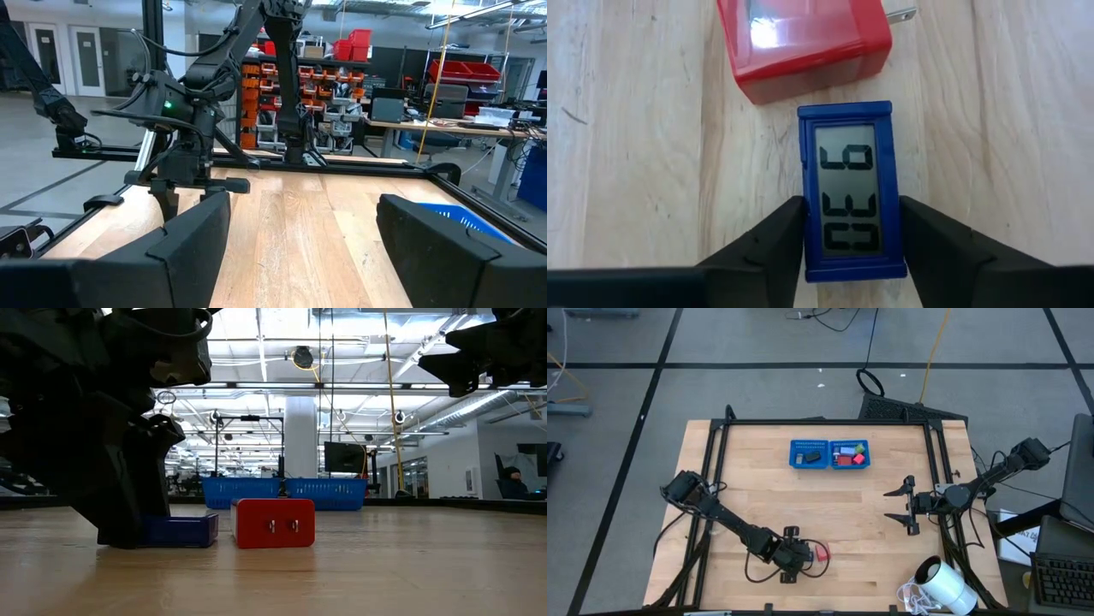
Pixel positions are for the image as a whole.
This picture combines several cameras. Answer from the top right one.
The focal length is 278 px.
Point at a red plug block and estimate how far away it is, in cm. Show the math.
Pixel: (802, 38)
Edges: (728, 52), (889, 52)
Apparent size = 889 - 728 = 161 px
True size ≈ 5.8 cm
Distance = focal length × true size / apparent size = 278 × 5.8 / 161 = 10.0 cm
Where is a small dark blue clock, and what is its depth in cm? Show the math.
Pixel: (848, 188)
Edges: (847, 103), (857, 279)
Apparent size = √((857 - 847)² + (279 - 103)²) = 176 px
True size ≈ 6.1 cm
Distance = focal length × true size / apparent size = 278 × 6.1 / 176 = 9.6 cm
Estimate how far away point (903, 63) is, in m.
0.12
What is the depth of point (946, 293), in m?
0.07
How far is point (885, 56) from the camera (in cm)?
10.5
